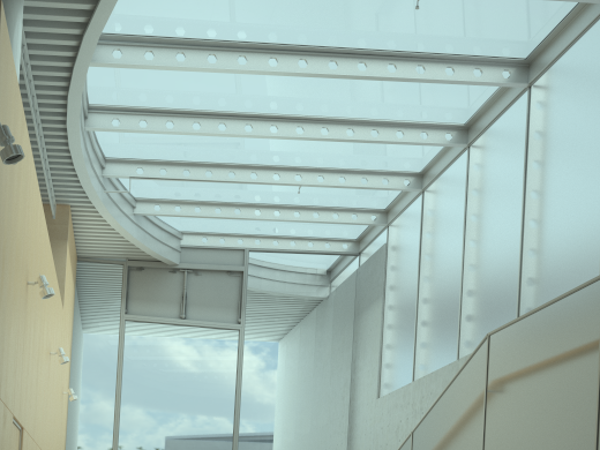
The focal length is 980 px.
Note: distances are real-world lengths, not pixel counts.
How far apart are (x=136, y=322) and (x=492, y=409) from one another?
10.7 metres

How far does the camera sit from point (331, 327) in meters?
16.9

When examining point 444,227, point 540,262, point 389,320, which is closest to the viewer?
point 540,262

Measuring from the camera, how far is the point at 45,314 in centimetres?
999

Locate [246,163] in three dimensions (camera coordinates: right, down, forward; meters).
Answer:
(-0.71, -0.76, 13.67)

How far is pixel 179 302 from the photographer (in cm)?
1660

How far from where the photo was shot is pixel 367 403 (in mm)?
15457

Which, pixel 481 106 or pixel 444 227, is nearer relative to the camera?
pixel 481 106

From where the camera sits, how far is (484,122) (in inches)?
477

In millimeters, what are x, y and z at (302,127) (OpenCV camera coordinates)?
(22, -1063, 12227)

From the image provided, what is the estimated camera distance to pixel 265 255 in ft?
56.0

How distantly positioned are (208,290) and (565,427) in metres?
11.9

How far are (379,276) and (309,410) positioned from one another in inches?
100

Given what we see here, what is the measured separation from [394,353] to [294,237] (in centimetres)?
347

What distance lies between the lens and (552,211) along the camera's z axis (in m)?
9.86

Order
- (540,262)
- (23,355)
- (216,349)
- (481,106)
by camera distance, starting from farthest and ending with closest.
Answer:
(216,349) → (481,106) → (540,262) → (23,355)

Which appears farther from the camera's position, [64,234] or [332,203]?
[332,203]

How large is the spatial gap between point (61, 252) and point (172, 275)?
11.5ft

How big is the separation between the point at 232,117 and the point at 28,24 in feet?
11.8

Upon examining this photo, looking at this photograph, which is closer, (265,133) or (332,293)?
(265,133)

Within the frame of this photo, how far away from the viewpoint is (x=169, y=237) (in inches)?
648

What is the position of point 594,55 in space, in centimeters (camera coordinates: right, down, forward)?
(257, -139, 956)

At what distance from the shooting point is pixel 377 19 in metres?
10.0
